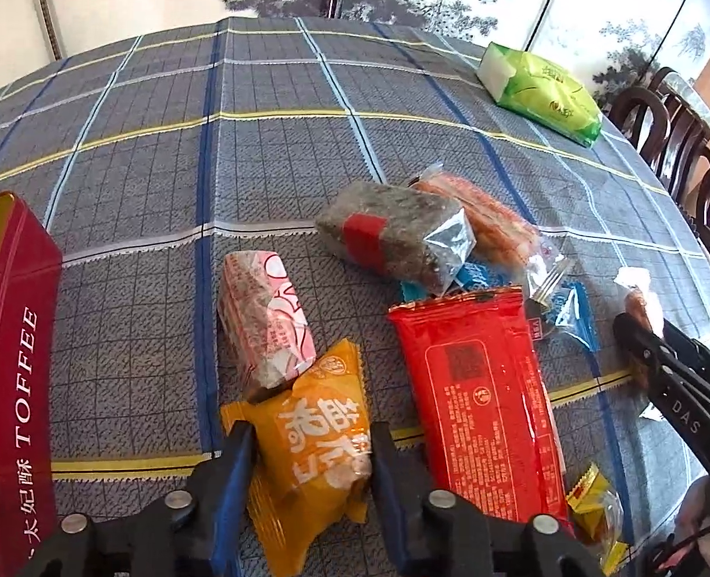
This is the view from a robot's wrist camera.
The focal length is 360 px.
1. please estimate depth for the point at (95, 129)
roughly 0.205 m
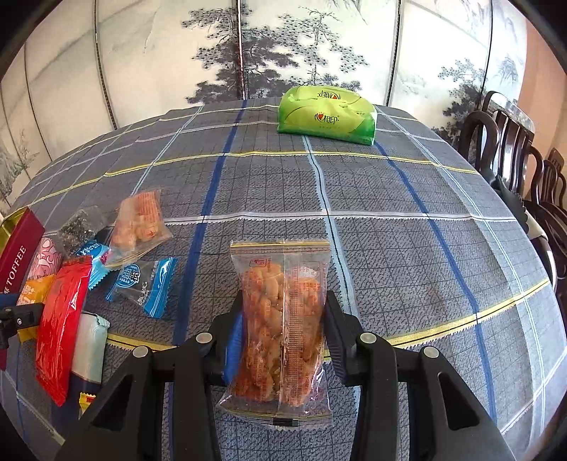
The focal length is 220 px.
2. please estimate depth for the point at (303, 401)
roughly 0.082 m
